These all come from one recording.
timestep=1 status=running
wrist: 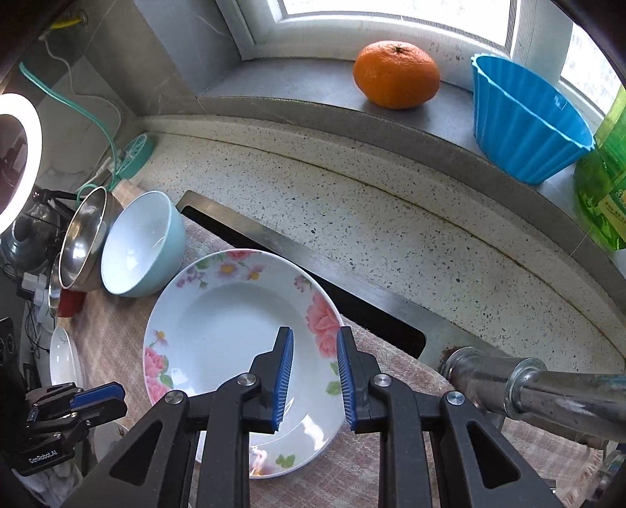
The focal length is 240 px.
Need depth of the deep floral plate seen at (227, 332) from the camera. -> about 0.195 meters
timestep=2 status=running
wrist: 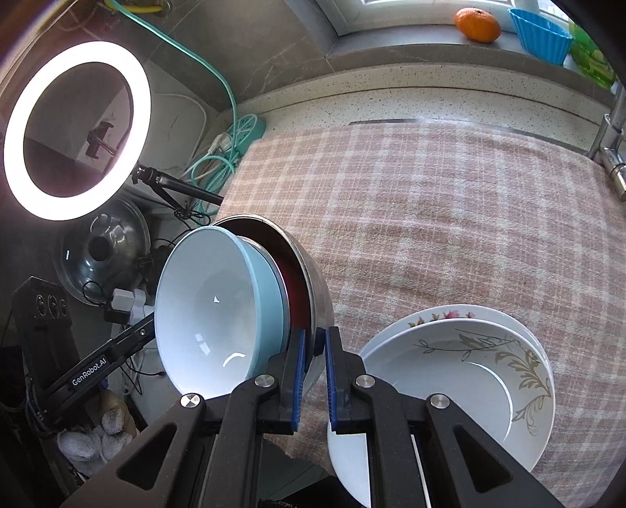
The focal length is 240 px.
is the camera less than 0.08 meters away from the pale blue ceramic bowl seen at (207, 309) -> no
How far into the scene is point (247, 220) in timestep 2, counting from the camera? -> about 0.153 meters
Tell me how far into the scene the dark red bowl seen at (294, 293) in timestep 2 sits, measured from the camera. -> about 0.130 meters
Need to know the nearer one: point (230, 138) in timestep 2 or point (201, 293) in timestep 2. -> point (201, 293) in timestep 2
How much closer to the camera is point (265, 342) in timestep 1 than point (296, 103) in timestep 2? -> 0.253 meters
